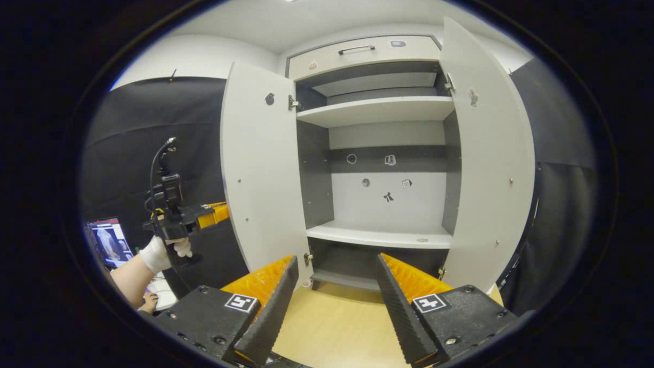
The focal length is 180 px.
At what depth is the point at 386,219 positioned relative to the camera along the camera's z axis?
2.604ft

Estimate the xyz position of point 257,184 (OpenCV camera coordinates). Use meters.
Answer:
(-0.165, 0.000, 0.387)

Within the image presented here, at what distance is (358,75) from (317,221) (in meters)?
0.677

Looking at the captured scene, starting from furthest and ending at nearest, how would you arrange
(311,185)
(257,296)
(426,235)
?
(311,185), (426,235), (257,296)

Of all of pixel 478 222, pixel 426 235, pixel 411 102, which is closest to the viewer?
pixel 478 222

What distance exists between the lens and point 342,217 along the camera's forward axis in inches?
34.99

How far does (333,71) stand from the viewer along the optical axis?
446 mm

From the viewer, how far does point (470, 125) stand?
0.240 m

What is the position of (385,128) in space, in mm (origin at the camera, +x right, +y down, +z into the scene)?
(255, -280, 694)

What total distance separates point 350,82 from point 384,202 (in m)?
0.620

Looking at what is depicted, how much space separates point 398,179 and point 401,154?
12.7cm

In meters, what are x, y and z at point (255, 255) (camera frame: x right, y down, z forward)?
(-0.182, 0.200, 0.372)

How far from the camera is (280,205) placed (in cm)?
47.2

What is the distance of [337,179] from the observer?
858 mm

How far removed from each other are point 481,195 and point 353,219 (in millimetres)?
684

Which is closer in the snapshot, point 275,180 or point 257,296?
point 257,296

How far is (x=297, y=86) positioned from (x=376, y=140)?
0.427 m

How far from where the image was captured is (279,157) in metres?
0.458

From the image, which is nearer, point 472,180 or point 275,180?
point 472,180

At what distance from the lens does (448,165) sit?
51.9 centimetres

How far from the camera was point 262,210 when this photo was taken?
0.406 metres

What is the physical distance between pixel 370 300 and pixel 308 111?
3.079 ft

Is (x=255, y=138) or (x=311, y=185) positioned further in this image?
(x=311, y=185)
